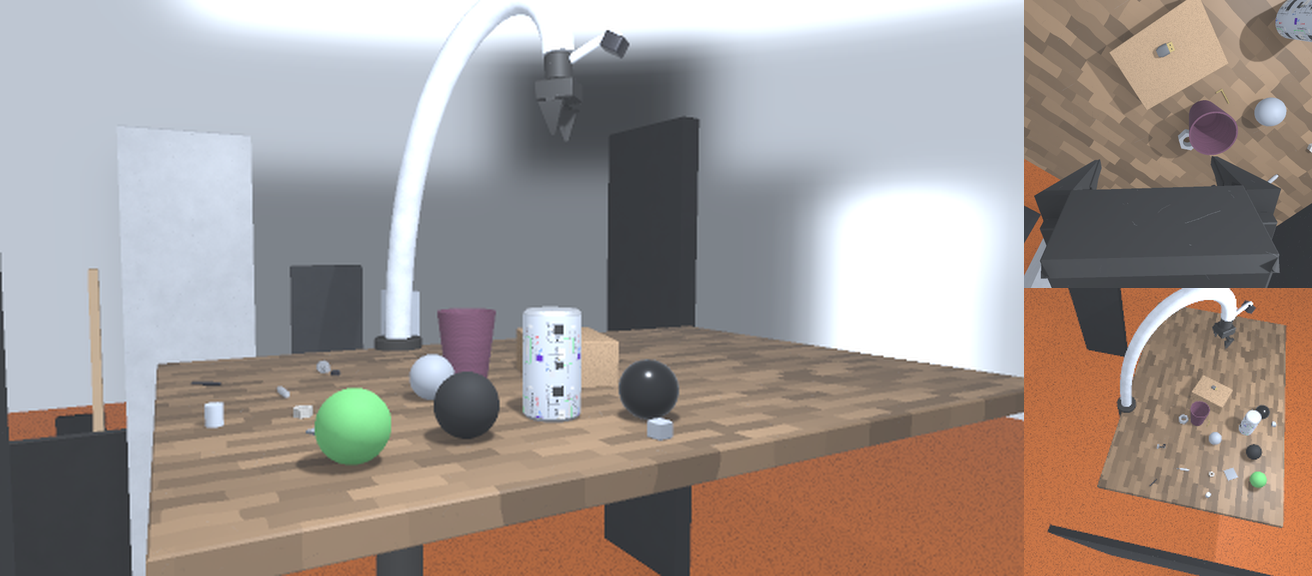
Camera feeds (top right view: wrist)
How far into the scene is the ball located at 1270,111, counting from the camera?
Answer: It's 453 millimetres away.
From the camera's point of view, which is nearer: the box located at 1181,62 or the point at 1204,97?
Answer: The box located at 1181,62 is nearer.
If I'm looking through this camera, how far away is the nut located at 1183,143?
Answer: The depth is 520 millimetres.
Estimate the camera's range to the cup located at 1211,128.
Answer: Its depth is about 496 millimetres.
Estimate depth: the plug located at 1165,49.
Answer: I'd say 370 millimetres.
